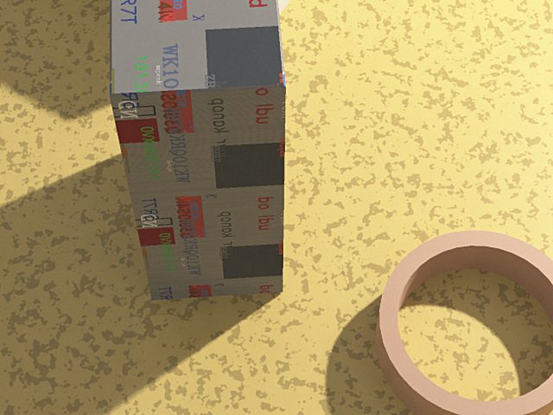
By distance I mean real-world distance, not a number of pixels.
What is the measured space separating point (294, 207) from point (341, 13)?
125mm

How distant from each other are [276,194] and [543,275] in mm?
140

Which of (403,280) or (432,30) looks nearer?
(403,280)

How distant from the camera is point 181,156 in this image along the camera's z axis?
452mm

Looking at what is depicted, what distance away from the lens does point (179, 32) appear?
0.43 m

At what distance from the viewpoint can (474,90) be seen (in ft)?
2.04

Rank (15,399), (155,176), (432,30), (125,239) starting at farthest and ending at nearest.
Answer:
(432,30) > (125,239) > (15,399) > (155,176)

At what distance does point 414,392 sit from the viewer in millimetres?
514

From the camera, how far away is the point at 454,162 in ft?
1.96

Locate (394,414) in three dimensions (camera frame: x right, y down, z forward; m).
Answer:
(0.053, 0.093, 0.532)

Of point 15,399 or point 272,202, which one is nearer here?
point 272,202

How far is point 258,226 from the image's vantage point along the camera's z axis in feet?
1.65

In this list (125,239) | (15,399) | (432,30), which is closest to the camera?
(15,399)

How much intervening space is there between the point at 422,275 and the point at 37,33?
0.815ft

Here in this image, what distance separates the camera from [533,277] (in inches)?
21.66

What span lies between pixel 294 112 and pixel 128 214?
0.10 m

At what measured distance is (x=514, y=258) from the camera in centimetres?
54.8

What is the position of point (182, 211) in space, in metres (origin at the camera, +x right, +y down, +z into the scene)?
(-0.039, 0.002, 0.488)

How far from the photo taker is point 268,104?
0.43 metres

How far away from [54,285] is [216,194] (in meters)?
0.12

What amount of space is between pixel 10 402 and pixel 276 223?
0.15 meters

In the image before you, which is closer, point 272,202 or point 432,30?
point 272,202

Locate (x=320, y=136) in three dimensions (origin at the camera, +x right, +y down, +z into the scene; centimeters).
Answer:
(2.3, -3.6, 60.6)
